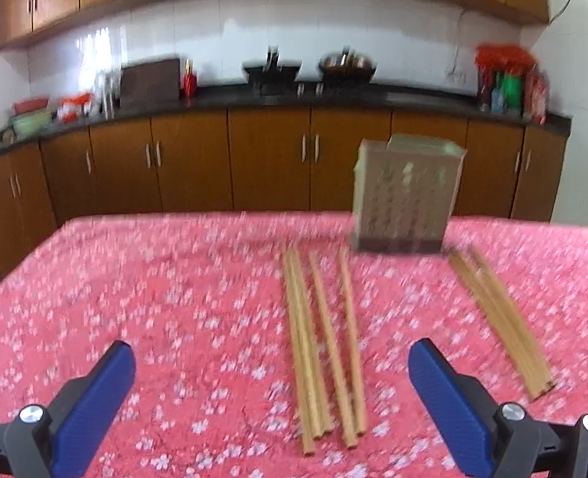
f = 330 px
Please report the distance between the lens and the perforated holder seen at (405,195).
about 39.2 centimeters
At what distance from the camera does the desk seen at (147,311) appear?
about 31.5 centimeters
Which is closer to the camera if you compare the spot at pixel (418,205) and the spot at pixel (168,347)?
the spot at pixel (168,347)
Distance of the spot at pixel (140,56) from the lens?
about 177.4 centimeters
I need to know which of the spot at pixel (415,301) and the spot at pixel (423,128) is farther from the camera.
the spot at pixel (423,128)
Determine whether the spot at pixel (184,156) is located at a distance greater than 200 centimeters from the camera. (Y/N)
N
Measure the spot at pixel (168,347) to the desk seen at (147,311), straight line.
about 6.3 centimeters
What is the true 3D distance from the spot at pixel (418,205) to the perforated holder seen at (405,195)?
about 2.3 centimeters
